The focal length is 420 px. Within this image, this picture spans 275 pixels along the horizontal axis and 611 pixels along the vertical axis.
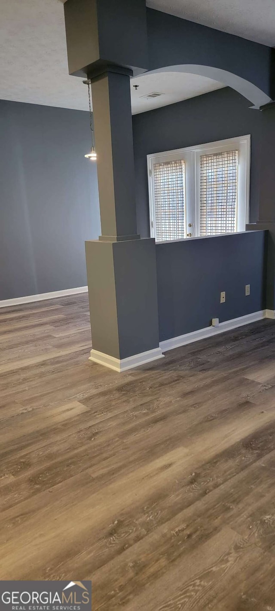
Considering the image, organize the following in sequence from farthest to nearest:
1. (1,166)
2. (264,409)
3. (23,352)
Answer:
(1,166) > (23,352) > (264,409)

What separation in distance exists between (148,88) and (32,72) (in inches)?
60.4

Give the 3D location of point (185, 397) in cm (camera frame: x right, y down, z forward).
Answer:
(33, 64, 291)

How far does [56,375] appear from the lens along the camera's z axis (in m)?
3.45

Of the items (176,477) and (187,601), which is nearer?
(187,601)

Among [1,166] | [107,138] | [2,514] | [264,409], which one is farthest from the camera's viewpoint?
[1,166]

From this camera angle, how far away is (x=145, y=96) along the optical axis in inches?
227

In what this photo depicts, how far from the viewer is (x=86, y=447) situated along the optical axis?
238cm

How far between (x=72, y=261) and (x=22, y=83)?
266cm

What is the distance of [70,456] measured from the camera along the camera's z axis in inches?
90.6

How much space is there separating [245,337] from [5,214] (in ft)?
12.5

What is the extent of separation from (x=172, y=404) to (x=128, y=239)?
135 cm

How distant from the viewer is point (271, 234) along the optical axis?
4.63 m

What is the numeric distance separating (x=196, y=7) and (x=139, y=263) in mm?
2013

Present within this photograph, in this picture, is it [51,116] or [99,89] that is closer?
[99,89]

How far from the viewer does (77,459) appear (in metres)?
2.27

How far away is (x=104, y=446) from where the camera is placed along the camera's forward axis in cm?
238

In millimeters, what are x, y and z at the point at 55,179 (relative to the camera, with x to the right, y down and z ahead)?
(-1246, -1913, 6379)

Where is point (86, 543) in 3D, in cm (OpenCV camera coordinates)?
(-21, 97, 171)

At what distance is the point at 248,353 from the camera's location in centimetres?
366

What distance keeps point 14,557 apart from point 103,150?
8.89ft

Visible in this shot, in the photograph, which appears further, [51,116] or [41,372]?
[51,116]

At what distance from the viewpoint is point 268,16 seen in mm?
3459
